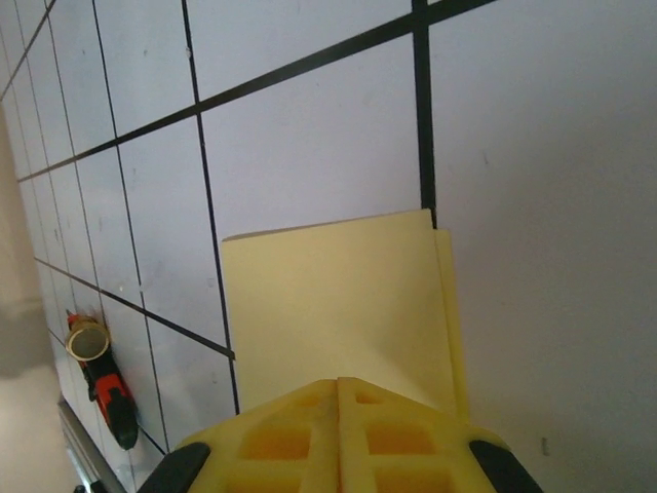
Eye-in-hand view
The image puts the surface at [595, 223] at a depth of 6.7cm.
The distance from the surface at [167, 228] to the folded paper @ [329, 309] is 11.3cm.
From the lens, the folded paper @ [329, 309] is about 11.9cm away.
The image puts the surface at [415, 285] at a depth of 9.6cm.
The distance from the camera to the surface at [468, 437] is 6.3cm.
